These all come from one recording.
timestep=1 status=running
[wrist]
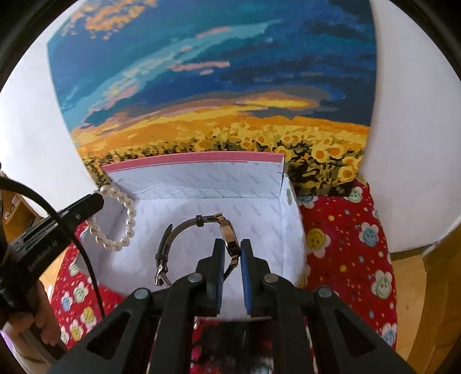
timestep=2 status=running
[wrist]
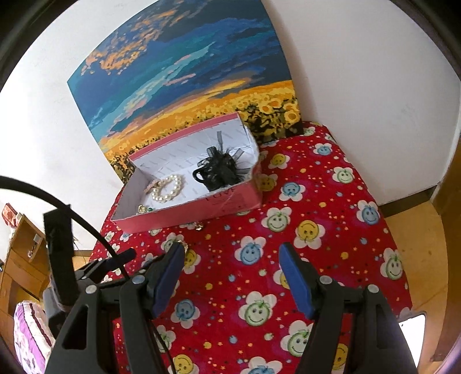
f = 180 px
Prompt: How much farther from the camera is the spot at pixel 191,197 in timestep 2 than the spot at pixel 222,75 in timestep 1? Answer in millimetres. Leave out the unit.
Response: 159

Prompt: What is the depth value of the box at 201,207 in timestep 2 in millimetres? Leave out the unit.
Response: 243

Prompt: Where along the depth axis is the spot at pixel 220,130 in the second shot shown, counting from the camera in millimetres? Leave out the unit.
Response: 326

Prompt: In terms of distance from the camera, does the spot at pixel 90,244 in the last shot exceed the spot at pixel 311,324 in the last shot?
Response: yes

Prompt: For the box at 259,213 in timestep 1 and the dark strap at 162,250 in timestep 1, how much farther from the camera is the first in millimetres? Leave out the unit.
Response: 110

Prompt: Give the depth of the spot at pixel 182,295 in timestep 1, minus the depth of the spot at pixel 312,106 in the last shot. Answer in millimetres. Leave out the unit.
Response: -273

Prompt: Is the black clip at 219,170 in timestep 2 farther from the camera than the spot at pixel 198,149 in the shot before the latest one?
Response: yes

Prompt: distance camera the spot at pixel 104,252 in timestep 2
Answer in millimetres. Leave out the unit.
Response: 308

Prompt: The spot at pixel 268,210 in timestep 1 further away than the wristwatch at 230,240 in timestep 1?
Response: yes

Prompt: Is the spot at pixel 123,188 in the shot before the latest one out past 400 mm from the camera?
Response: no

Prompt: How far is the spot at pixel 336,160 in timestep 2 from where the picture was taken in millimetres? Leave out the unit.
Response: 252

